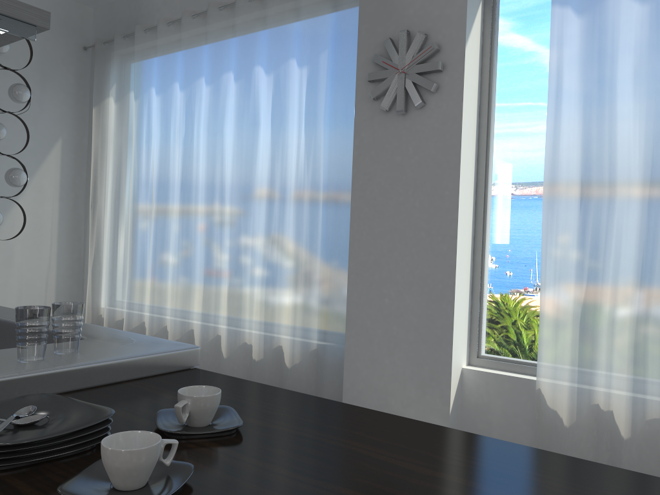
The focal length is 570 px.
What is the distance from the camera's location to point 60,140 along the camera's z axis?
5.58 m

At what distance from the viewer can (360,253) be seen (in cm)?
368

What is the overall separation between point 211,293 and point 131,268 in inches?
40.4

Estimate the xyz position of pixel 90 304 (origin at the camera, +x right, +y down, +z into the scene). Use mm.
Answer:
(-2320, 557, 5544)

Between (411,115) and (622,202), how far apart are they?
129cm

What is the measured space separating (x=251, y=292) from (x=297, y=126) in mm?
1293

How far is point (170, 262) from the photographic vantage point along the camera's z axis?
4.94 metres

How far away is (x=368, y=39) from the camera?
3.69 metres

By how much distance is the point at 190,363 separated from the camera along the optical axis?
4.96ft

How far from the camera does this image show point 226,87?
4.59 m

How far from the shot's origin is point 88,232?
18.5ft

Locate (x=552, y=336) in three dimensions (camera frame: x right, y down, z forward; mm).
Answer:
(1187, 475, 3050)

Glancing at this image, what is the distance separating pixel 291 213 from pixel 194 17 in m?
2.09

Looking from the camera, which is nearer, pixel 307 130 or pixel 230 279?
pixel 307 130

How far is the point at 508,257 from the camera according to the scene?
11.2 ft

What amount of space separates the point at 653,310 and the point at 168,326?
12.0 ft

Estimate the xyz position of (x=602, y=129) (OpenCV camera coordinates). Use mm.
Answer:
(1402, -607, 2941)

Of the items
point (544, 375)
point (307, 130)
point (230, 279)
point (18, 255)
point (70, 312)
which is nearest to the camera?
point (70, 312)

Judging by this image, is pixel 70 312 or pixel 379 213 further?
pixel 379 213

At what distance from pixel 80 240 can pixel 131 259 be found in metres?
0.98

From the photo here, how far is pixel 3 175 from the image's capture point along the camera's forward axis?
17.0 feet

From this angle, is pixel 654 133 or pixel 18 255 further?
pixel 18 255

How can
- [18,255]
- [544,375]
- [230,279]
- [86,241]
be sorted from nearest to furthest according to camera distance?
[544,375], [230,279], [18,255], [86,241]
